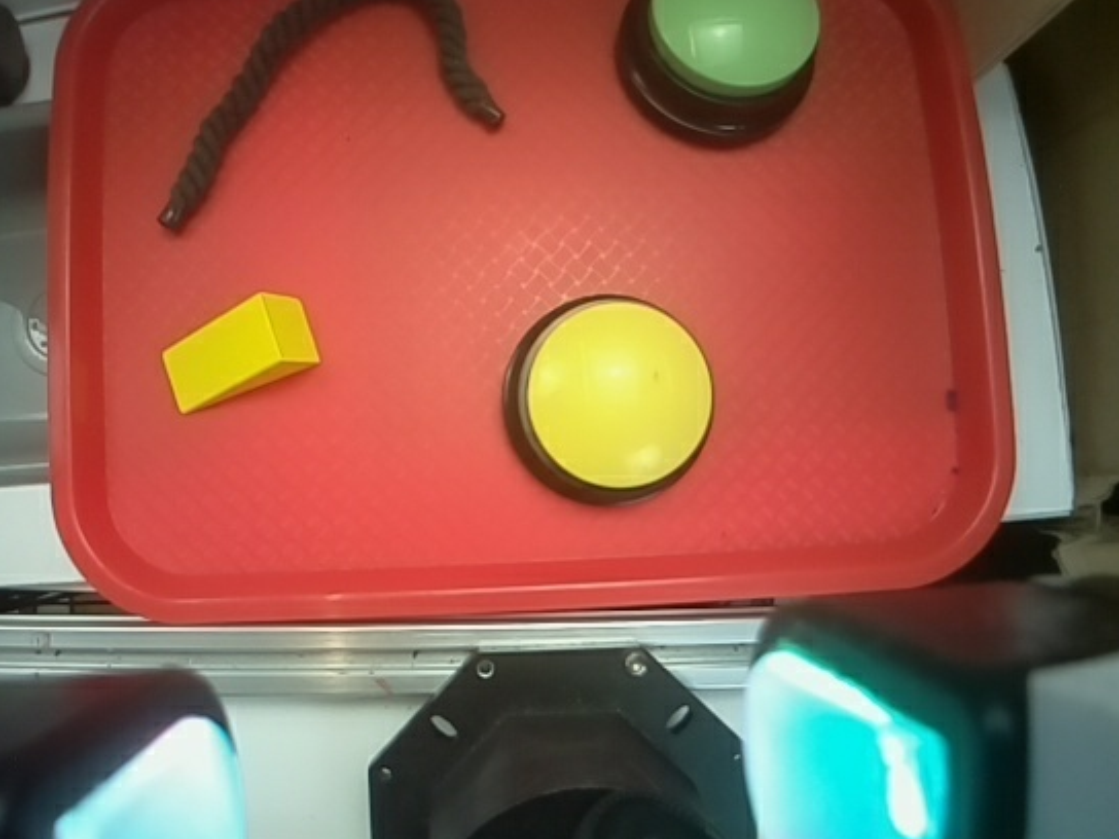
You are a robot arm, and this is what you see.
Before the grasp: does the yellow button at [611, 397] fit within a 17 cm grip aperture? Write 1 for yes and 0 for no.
1

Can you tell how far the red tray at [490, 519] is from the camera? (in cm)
30.3

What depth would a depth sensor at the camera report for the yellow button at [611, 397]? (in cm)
27.3

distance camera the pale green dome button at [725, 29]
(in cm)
28.0

